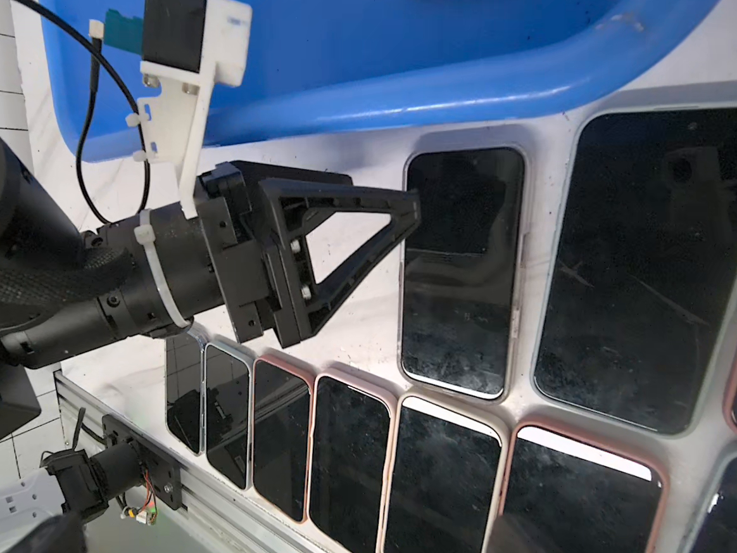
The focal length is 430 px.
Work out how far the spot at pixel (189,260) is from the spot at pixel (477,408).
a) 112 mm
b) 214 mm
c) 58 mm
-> b) 214 mm
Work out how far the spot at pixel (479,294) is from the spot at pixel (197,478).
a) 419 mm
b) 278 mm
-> a) 419 mm
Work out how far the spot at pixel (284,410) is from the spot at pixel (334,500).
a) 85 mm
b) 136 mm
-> a) 85 mm
